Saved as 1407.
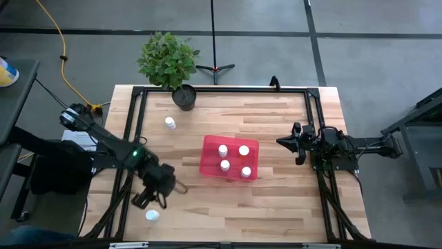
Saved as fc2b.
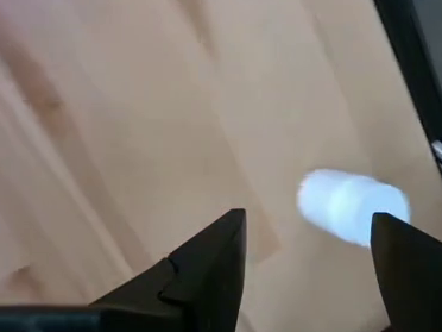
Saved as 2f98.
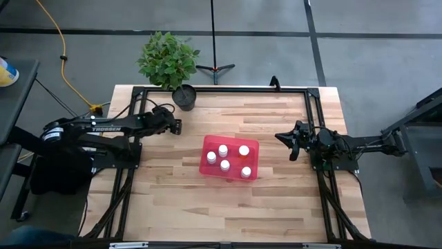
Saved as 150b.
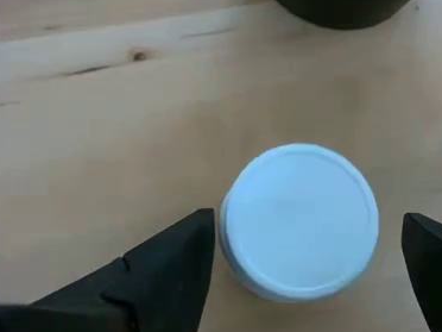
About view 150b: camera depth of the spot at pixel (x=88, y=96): 181 millimetres
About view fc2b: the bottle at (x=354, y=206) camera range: 206 millimetres
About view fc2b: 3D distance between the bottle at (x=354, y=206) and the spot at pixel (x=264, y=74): 115 millimetres
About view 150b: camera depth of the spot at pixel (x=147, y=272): 72 millimetres
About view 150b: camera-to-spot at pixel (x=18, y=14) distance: 192 millimetres
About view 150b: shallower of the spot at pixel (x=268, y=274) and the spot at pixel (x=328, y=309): The spot at pixel (x=268, y=274)
